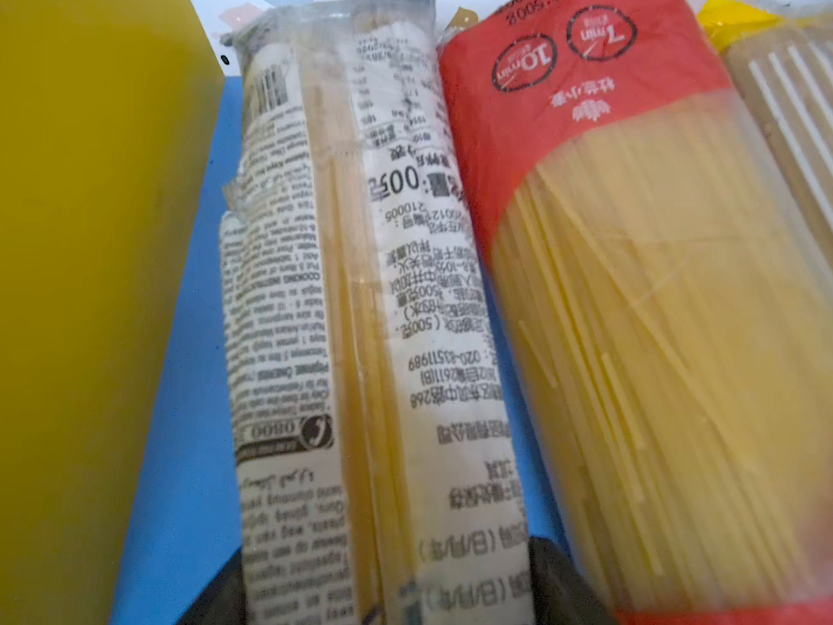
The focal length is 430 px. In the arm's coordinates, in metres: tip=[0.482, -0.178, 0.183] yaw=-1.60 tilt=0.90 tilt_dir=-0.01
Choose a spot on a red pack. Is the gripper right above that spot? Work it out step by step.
Red pack: at (658, 318)
Going straight down, the gripper lands at: (397, 573)
Offset right in the image: about 0.063 m
Offset up in the image: about 0.049 m
Image right, in the arm's axes = (cos(yaw), sin(yaw)) = (cos(-1.60), sin(-1.60)) = (-0.029, -1.000)
Image up, in the arm's axes = (-sin(yaw), cos(yaw)) = (1.000, -0.029)
Move = offset right * image right + offset up * image up = 0.063 * (-0.029, -1.000) + 0.049 * (1.000, -0.029) = (0.047, -0.064) m
Goal = tip + move = (0.482, -0.178) + (0.047, -0.064) = (0.529, -0.242) m
Length of the move = sqrt(0.047^2 + (-0.064)^2) = 0.079 m
Lined up (within 0.02 m)? 0.079 >= 0.02, so no
